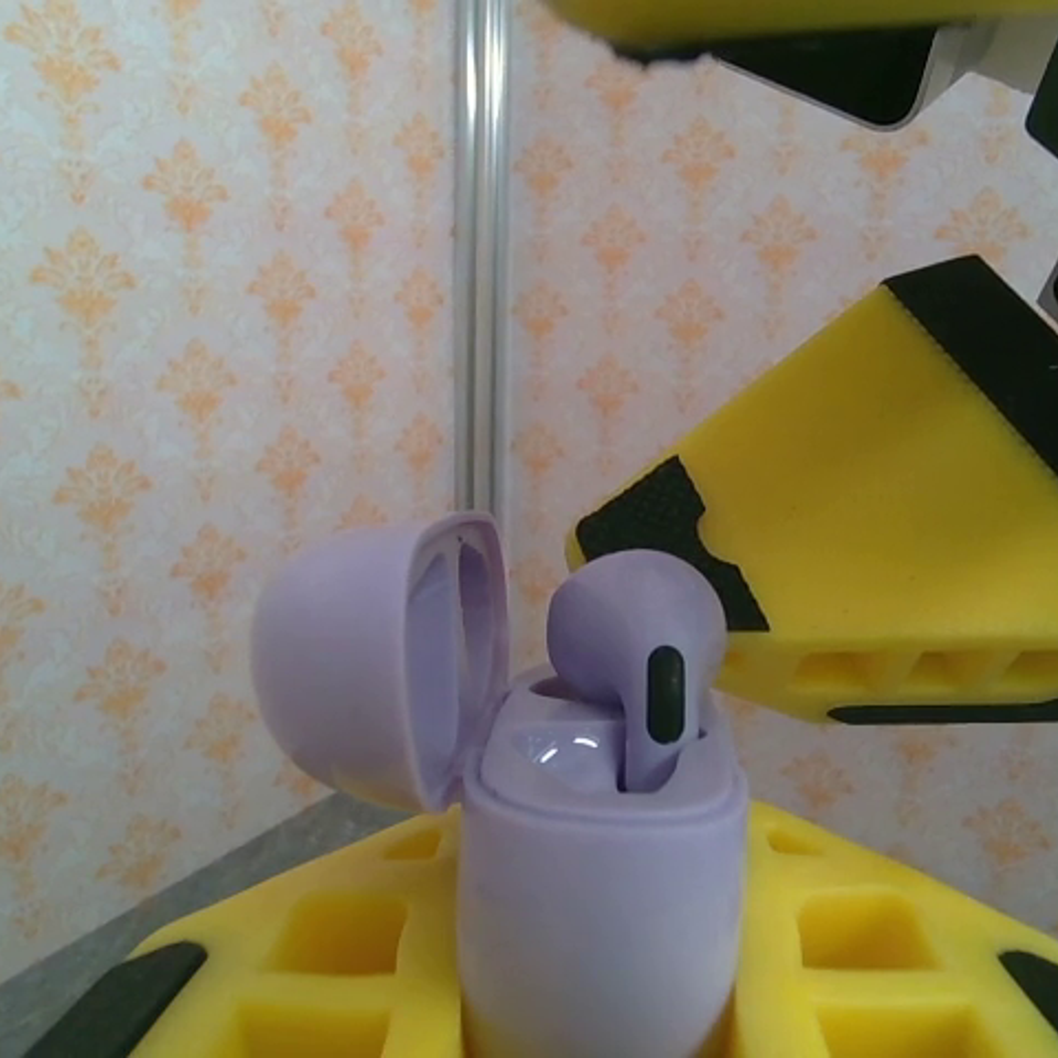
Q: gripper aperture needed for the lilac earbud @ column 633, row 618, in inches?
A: 0.5 in
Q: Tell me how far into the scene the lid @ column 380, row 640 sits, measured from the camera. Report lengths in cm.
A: 6.5 cm
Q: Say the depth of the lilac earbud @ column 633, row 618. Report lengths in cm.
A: 6.8 cm
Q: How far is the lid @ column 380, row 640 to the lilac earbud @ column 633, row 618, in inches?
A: 0.8 in
